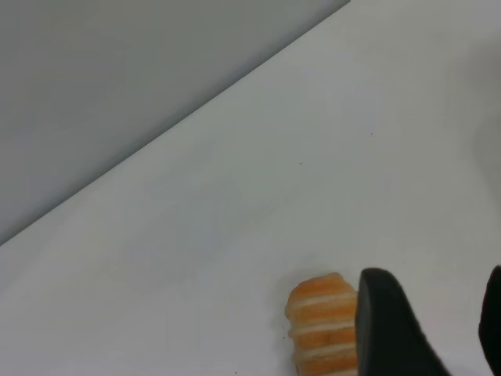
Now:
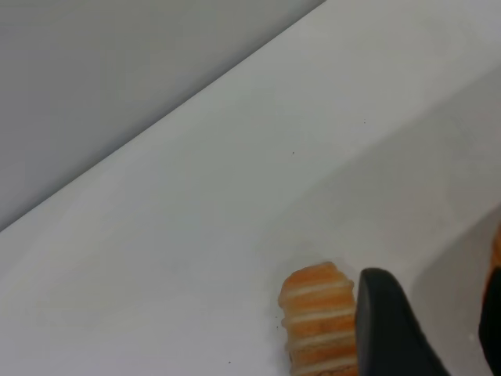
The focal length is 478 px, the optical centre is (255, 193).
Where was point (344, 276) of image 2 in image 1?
[350, 287]
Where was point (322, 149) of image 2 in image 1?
[329, 160]
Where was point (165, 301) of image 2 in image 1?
[172, 310]
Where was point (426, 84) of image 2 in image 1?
[432, 96]
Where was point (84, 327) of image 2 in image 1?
[91, 336]
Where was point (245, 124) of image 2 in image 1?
[252, 135]
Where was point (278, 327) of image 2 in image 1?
[284, 337]
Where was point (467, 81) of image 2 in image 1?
[473, 94]
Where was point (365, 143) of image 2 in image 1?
[372, 155]
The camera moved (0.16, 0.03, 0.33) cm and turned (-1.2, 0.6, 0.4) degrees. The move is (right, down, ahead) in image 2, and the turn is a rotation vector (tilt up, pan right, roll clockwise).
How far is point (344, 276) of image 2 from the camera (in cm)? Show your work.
In image 1: (350, 287)
Lens distortion: small
With the camera's turn undone = (350, 287) rotated by (1.2, -0.6, -0.4) degrees = (345, 276)
Disparity in x = 345 − 344 = 1 px, too small to triangulate
Depth ≈ 39.4 cm
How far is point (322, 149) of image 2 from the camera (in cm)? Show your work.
In image 1: (329, 160)
Lens distortion: small
With the camera's turn undone = (329, 160) rotated by (1.2, -0.6, -0.4) degrees = (324, 149)
Disparity in x = 324 − 322 = 2 px, too small to triangulate
Depth ≈ 47.1 cm
